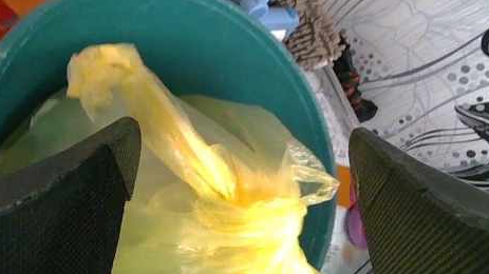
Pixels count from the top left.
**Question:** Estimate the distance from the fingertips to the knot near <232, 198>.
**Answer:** ~4.5 centimeters

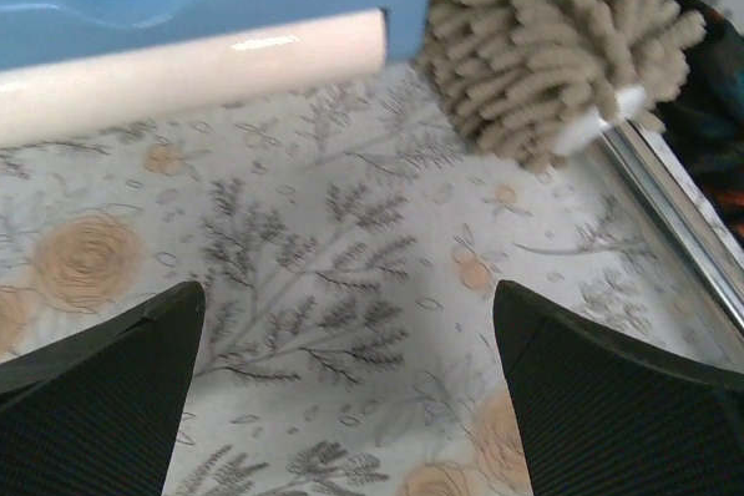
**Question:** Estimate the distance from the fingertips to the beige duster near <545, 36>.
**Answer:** ~12.2 centimeters

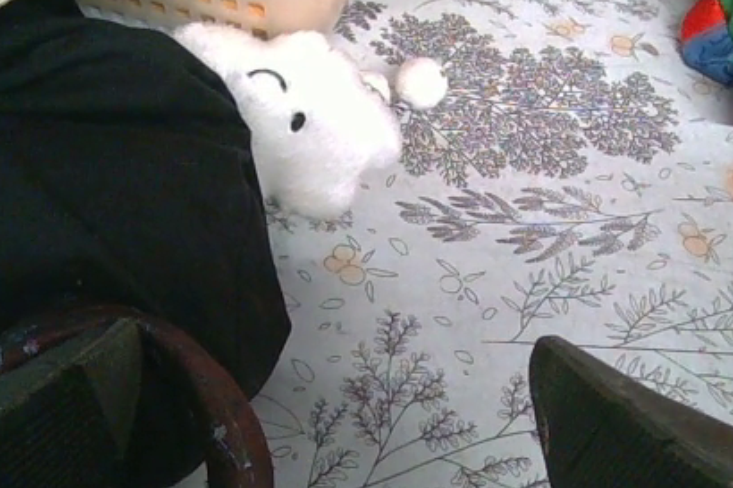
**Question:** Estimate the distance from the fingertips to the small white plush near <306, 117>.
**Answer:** ~13.1 centimeters

